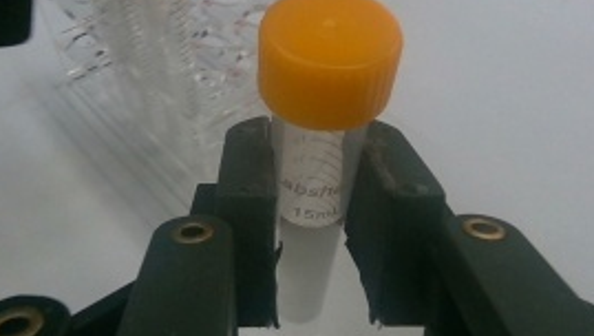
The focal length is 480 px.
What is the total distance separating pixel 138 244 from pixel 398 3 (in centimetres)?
25.6

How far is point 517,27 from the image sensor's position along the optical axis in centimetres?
33.8

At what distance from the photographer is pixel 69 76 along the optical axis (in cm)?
29.0

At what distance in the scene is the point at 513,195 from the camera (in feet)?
0.792

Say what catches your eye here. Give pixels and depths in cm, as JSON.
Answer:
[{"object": "orange-capped tube", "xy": [316, 140], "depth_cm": 6.9}]

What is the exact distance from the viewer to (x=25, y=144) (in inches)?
10.04

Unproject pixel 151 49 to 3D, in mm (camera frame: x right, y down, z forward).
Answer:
(-56, -46, 182)

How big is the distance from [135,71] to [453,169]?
163 mm

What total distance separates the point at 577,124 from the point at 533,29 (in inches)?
3.69

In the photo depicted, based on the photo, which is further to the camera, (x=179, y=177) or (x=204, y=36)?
(x=179, y=177)

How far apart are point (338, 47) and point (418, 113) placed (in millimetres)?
228

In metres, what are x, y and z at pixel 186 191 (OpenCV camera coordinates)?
(-0.055, 0.011, 0.236)

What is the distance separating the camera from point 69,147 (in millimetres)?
254

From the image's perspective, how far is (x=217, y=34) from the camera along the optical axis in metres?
0.208

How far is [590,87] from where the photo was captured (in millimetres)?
297

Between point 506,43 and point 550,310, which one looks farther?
point 506,43

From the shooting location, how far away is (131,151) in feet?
0.832

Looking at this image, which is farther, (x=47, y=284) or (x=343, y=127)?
(x=47, y=284)
